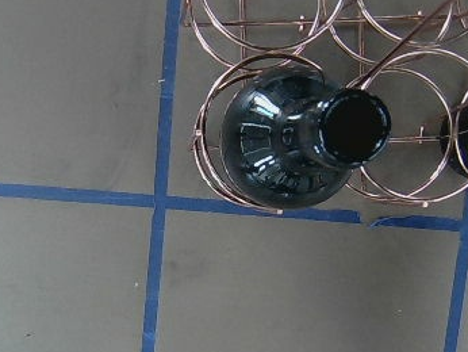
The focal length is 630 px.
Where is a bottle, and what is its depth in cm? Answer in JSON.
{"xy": [288, 145], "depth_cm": 27.9}
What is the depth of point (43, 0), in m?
0.45
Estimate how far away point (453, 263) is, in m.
0.48
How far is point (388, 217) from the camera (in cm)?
47.7
